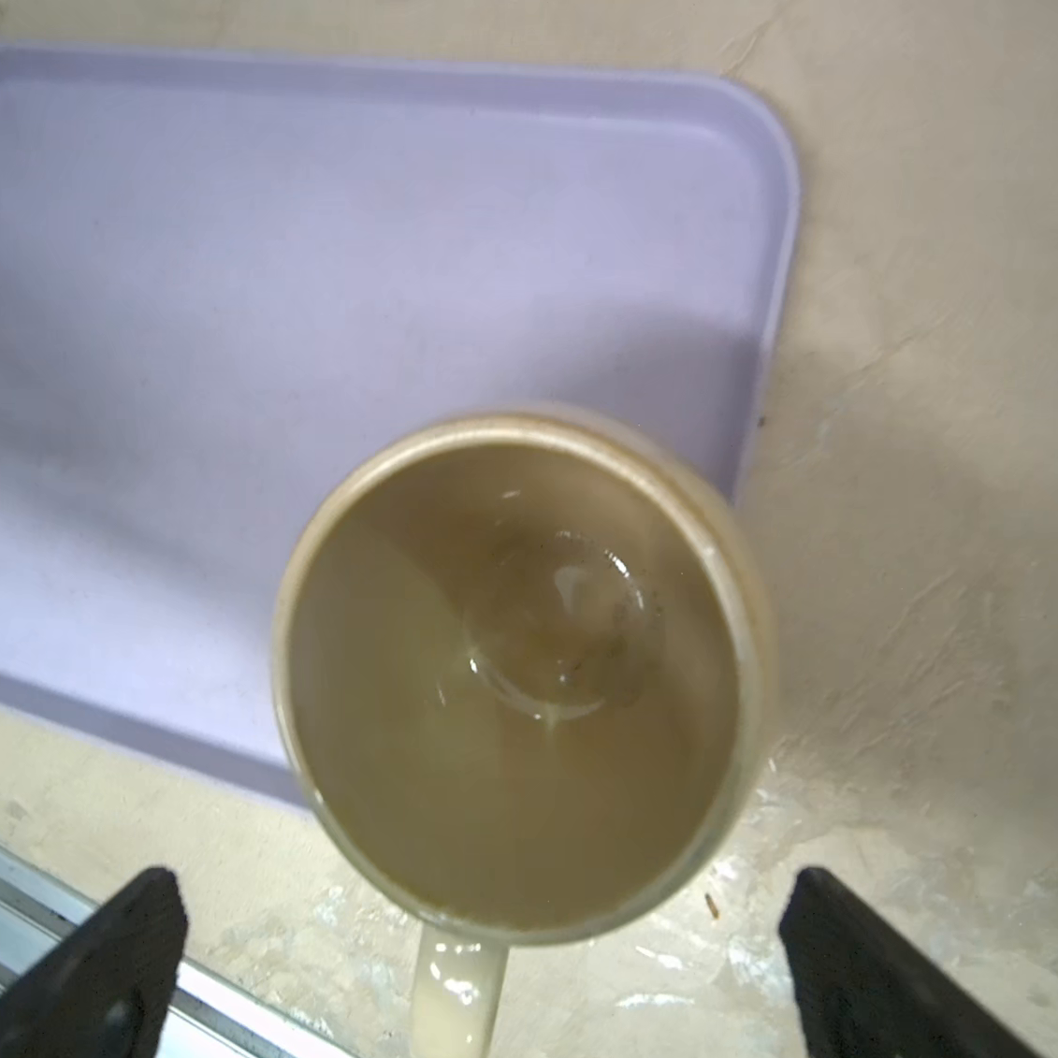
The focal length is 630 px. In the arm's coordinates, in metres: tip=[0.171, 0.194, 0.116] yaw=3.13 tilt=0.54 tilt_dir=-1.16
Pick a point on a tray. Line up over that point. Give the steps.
Tray: at (275, 243)
Where the gripper would land: (559, 733)
Offset right in the picture ~ -0.094 m
Offset up in the picture ~ 0.152 m
Picture right, in the arm's axes = (cos(yaw), sin(yaw)) = (cos(3.13), sin(3.13)) = (-1.000, 0.012)
Picture up, in the arm's axes = (-sin(yaw), cos(yaw)) = (-0.012, -1.000)
Move = offset right * picture right + offset up * picture up = -0.094 * (-1.000, 0.012) + 0.152 * (-0.012, -1.000) = (0.092, -0.153) m
Goal = tip + move = (0.171, 0.194) + (0.092, -0.153) = (0.263, 0.041) m
Distance to move = sqrt(0.092**2 + (-0.153)**2) = 0.179 m
Lined up before the move (within 0.02 m)? 0.179 >= 0.02, so no
